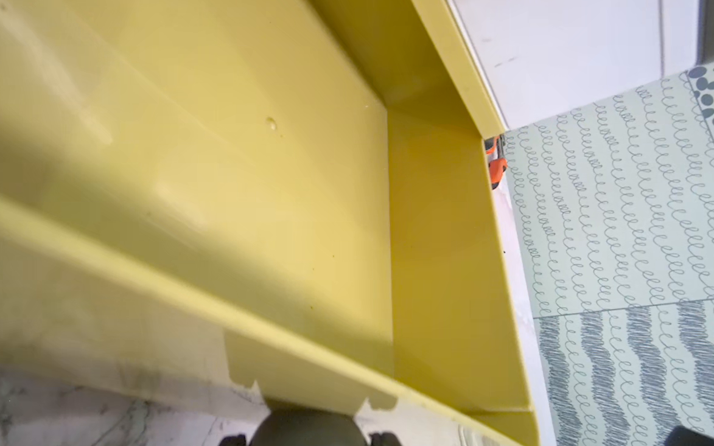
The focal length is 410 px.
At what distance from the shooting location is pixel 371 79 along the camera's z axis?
0.792 feet

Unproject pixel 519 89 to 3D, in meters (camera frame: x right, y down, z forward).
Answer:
(0.069, -0.055, 0.190)

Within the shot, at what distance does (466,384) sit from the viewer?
0.571 ft

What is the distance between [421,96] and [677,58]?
0.11m

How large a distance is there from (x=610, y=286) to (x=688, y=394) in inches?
5.88

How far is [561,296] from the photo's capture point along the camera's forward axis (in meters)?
0.69

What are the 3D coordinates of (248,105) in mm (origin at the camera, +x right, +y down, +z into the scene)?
(-39, -38, 140)

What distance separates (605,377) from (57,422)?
0.71 metres

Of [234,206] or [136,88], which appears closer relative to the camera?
[136,88]

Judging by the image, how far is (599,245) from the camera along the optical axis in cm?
68.0

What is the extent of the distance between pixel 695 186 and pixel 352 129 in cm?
63.9

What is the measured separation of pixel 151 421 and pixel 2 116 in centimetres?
7.5

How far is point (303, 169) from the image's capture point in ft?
0.54

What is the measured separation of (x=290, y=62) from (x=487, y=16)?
0.08 meters

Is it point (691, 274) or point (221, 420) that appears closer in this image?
point (221, 420)

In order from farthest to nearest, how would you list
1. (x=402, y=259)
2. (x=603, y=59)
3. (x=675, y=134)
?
(x=675, y=134), (x=402, y=259), (x=603, y=59)

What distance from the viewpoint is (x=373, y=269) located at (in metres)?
0.20

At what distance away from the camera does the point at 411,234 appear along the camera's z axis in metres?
0.22

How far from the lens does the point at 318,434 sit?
0.08 m

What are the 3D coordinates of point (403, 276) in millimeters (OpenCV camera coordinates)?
(22, 25, 210)

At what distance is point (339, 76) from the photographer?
21.1 cm

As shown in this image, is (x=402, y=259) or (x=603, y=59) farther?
(x=402, y=259)

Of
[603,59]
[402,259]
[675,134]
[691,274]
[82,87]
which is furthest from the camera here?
[675,134]
